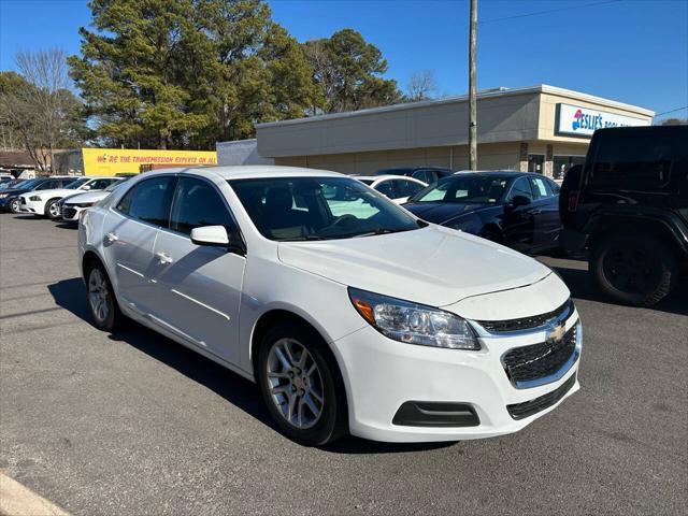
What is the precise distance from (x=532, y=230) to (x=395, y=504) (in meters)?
6.65

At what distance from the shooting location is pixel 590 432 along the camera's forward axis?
10.7 ft

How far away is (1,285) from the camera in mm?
7543

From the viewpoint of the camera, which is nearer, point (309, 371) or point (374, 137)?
point (309, 371)

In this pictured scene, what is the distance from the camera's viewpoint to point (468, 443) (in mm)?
3125

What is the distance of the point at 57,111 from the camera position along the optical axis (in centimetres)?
4750

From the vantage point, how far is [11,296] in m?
6.84

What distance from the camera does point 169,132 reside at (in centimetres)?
4259

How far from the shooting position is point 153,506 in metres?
2.55

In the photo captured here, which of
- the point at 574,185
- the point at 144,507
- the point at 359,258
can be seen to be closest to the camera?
the point at 144,507

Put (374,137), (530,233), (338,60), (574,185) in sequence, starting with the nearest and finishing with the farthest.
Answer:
(574,185), (530,233), (374,137), (338,60)

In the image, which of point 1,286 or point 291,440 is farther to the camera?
point 1,286

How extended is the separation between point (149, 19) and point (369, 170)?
2670 cm

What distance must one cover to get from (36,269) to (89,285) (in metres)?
4.26

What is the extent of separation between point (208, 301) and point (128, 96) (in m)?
43.4

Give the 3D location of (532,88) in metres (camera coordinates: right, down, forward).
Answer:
(7.36, -6.61, 20.52)

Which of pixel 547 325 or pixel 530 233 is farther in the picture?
pixel 530 233

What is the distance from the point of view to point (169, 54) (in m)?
43.7

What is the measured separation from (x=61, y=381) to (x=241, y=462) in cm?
199

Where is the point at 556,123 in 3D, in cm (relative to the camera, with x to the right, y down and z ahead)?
(862, -548, 2133)

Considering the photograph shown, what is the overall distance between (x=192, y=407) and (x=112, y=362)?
124 cm

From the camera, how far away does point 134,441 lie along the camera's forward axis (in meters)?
3.17

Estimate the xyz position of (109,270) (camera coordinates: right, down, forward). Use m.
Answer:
(-2.17, 0.11, 4.85)
